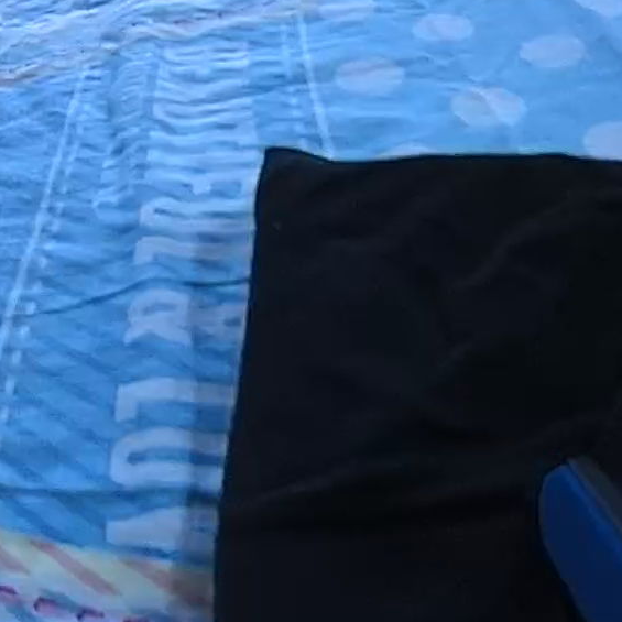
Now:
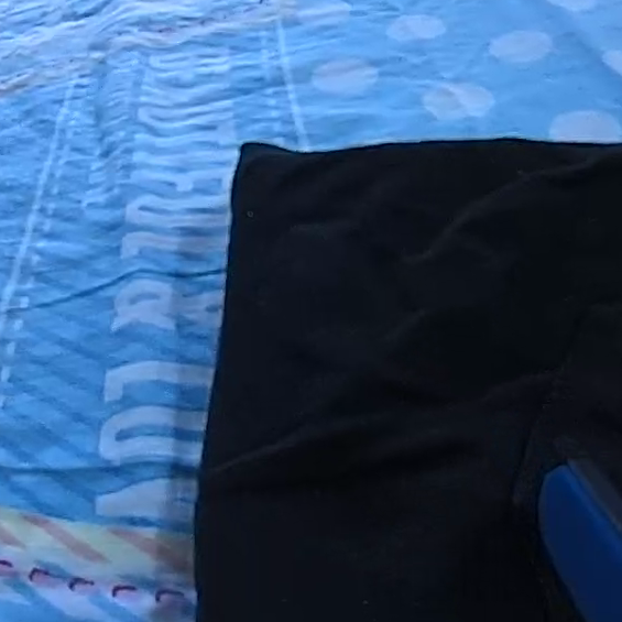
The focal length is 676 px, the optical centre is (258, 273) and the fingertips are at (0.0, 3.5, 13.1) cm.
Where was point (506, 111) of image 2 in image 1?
[538, 119]
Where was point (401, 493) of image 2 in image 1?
[443, 538]
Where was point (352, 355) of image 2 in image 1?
[393, 386]
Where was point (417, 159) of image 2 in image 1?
[459, 174]
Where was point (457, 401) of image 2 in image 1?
[504, 440]
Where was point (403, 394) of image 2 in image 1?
[449, 434]
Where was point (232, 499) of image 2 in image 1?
[260, 535]
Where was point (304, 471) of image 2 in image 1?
[338, 511]
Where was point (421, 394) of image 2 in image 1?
[466, 432]
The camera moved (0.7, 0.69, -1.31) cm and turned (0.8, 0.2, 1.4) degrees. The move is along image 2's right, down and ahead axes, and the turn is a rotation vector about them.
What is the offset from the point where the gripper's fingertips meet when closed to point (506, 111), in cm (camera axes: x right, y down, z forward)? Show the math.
Match in image 1: (538, 119)
Lens distortion: too large to triangulate
Estimated depth ~ 27.3 cm
Right of the camera ~ 10.8 cm
Down from the camera ~ -7.0 cm
Offset = (right, down, depth) - fingertips = (10.8, -7.0, 27.3) - (0.0, 3.5, 13.1) = (10.8, -10.5, 14.2) cm
Would closing now pinch that exact spot? no
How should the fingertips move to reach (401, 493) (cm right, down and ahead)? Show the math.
Match in image 1: (443, 538)
Lens distortion: too large to triangulate
Estimated depth ~ 13.7 cm
Right of the camera ~ 3.0 cm
Down from the camera ~ 4.7 cm
Offset = (right, down, depth) - fingertips = (3.0, 4.7, 13.7) - (0.0, 3.5, 13.1) = (3.0, 1.2, 0.6) cm
Would closing now pinch that exact spot? maybe
